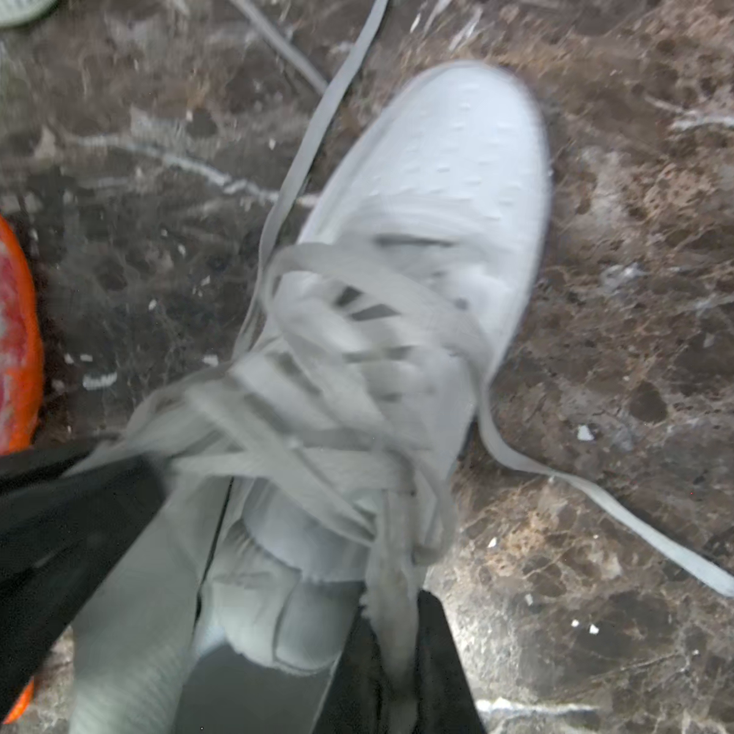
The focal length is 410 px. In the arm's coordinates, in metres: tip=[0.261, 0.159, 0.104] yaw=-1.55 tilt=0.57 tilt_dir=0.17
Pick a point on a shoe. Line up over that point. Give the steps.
Shoe: at (448, 172)
Going straight down, the gripper lands at: (416, 519)
Error right in the picture ≈ 0.013 m
Error up in the picture ≈ 0.118 m
Picture right, in the arm's axes = (cos(yaw), sin(yaw)) = (cos(-1.55), sin(-1.55)) = (0.021, -1.000)
Picture up, in the arm's axes = (-sin(yaw), cos(yaw)) = (1.000, 0.021)
Move = error right × picture right + error up × picture up = 0.013 × (0.021, -1.000) + 0.118 × (1.000, 0.021) = (0.118, -0.011) m
Goal = tip + move = (0.261, 0.159) + (0.118, -0.011) = (0.379, 0.148) m
Distance to move = √(0.118² + (-0.011)²) = 0.119 m
Already lined up (within 0.02 m)? 0.119 ≥ 0.02, so no
